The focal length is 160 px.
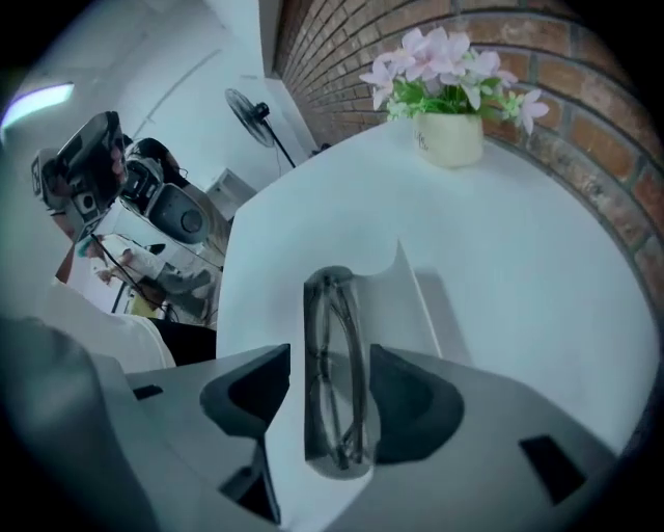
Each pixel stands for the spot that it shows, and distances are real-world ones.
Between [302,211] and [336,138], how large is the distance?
3.595 feet

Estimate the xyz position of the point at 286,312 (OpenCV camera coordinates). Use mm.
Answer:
(-61, 60, 200)

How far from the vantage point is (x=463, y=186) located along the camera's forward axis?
16.6 centimetres

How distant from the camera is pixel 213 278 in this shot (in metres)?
1.697

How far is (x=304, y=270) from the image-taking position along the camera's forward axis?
0.716 ft

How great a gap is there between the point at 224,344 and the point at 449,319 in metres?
0.320

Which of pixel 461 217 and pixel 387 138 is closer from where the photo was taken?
pixel 461 217

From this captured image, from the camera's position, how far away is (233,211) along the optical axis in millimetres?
2132

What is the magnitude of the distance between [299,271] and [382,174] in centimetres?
21.7

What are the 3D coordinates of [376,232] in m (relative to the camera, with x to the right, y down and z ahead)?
(0.057, -0.046, 0.196)

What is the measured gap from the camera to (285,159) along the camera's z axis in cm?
186.7

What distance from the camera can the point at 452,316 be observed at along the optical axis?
120 millimetres

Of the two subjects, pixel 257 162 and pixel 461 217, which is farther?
pixel 257 162

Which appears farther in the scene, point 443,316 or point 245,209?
point 245,209

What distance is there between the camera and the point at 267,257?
267 millimetres

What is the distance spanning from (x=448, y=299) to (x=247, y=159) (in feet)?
8.229

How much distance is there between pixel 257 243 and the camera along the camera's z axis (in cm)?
30.0
